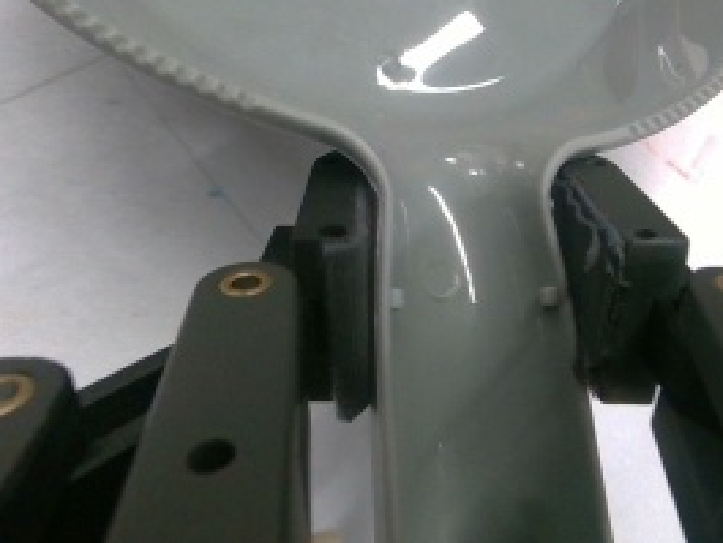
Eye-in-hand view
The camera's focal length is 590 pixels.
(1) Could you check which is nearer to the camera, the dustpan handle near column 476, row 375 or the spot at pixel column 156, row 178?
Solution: The dustpan handle near column 476, row 375.
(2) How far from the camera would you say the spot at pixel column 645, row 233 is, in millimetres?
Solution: 72 millimeters.
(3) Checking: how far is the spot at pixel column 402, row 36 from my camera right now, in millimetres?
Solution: 114 millimeters.
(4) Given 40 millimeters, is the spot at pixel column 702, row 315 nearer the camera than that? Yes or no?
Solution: No.
